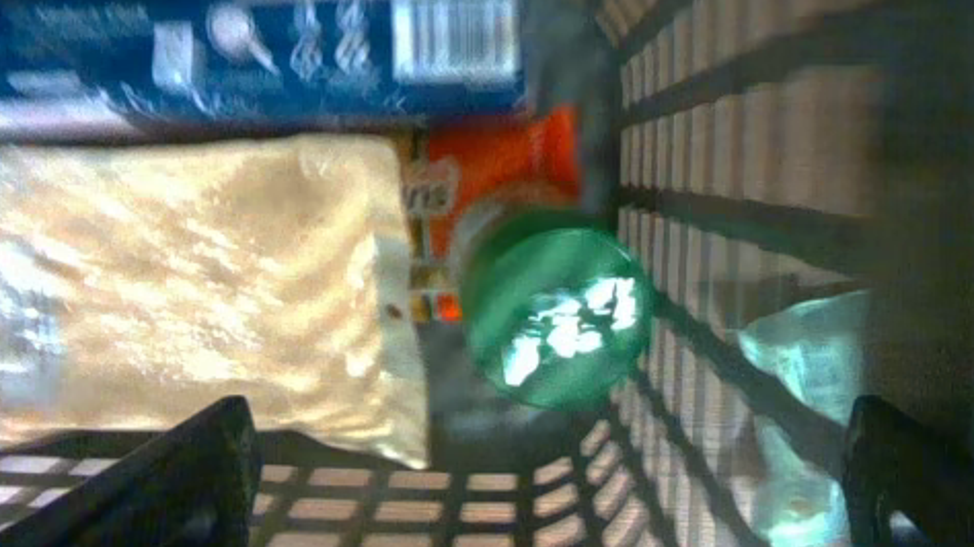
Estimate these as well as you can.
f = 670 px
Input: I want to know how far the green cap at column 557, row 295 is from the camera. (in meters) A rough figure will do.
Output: 0.21 metres
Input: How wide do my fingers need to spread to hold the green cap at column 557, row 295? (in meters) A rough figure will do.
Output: 0.06 metres
